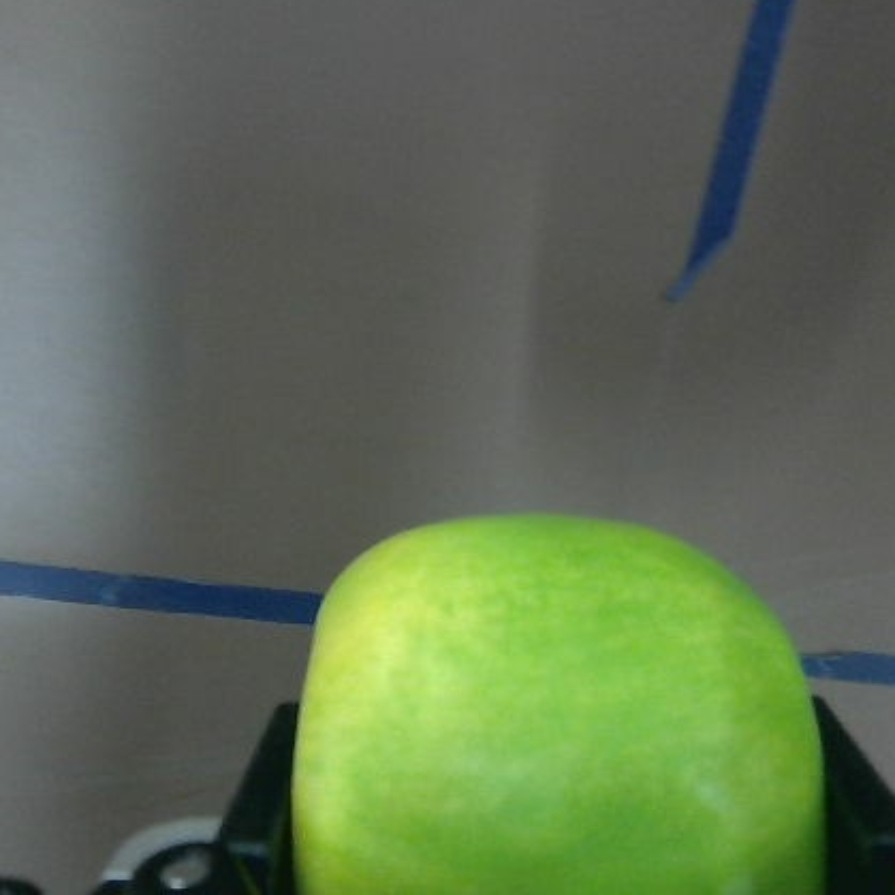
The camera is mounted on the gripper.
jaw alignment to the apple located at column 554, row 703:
Right: 0 mm, up: 14 mm
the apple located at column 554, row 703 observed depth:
142 mm
